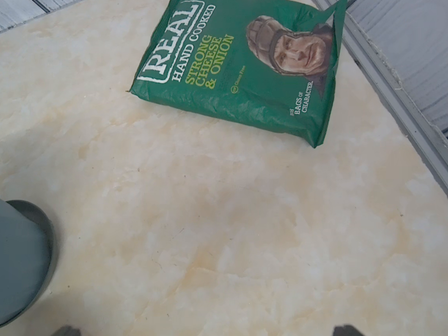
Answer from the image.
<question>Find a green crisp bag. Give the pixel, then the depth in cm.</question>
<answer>(236, 61), 31.6 centimeters</answer>
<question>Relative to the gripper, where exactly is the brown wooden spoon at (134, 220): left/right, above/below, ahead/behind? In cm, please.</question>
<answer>There isn't a brown wooden spoon in this view.</answer>
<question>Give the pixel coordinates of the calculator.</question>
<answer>I can't answer that: there isn't a calculator in the photo.</answer>
